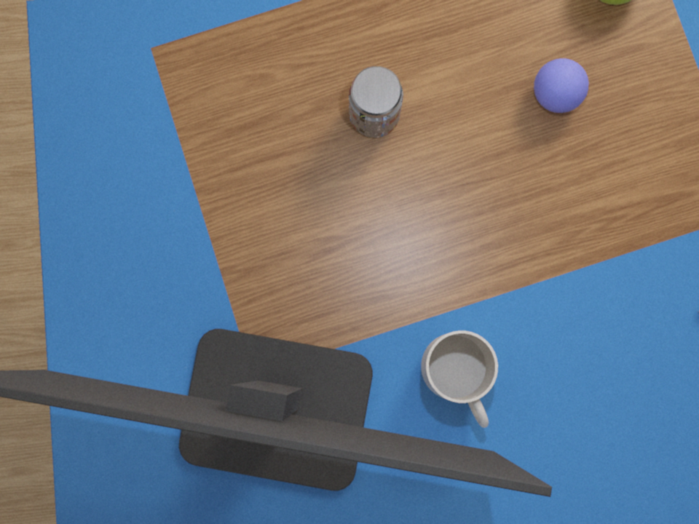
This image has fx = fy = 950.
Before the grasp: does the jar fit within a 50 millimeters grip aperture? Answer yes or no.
No.
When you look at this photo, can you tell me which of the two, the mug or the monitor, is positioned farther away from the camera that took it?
The mug.
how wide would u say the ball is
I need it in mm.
65 millimeters.
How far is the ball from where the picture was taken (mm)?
1153 millimeters.
